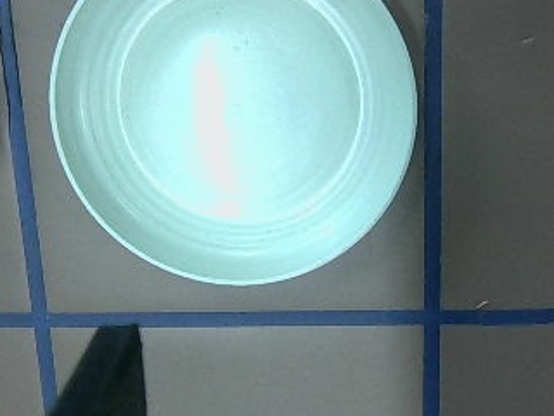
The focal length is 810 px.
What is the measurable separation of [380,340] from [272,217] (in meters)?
0.10

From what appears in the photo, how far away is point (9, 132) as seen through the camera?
477 millimetres

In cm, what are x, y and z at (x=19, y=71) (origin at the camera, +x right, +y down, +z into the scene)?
(-14.6, -7.7, 46.4)

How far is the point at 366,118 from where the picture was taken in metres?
0.44

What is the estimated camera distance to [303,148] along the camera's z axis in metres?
0.45

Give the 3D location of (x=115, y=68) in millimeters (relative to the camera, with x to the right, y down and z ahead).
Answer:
(-89, -77, 445)

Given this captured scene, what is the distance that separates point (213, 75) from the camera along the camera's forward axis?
446mm

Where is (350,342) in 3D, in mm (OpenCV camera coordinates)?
(45, 81, 496)

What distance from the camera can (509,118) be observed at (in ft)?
1.45

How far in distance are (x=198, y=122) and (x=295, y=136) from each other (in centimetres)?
5.5

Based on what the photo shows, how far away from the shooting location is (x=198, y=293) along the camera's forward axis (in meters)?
0.50

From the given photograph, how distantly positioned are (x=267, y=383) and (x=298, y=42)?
213 mm

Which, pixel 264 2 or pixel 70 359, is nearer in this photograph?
pixel 264 2

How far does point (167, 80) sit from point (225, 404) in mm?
207

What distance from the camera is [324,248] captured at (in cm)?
45.6

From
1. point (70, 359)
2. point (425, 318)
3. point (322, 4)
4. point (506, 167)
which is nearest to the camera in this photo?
point (322, 4)

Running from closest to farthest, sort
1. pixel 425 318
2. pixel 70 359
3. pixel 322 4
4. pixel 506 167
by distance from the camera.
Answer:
pixel 322 4 → pixel 506 167 → pixel 425 318 → pixel 70 359

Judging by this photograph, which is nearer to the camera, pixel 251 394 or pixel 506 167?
pixel 506 167

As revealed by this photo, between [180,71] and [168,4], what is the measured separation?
37mm

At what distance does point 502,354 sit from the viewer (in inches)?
19.22

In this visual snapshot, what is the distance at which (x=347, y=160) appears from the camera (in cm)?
45.0

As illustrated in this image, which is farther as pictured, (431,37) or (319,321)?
(319,321)

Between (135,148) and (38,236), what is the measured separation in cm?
8.7
